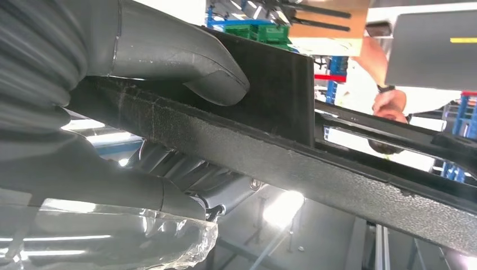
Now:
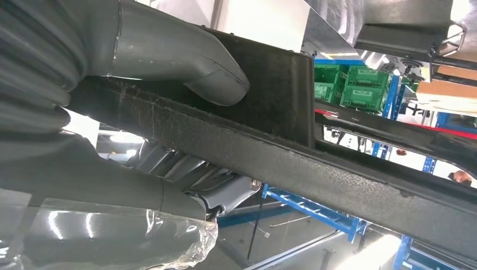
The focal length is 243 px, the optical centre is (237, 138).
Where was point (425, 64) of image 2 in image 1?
[278, 8]
